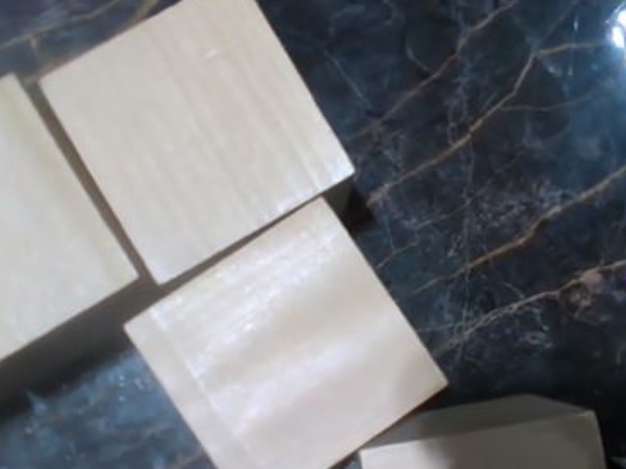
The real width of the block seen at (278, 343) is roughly 0.059 m.
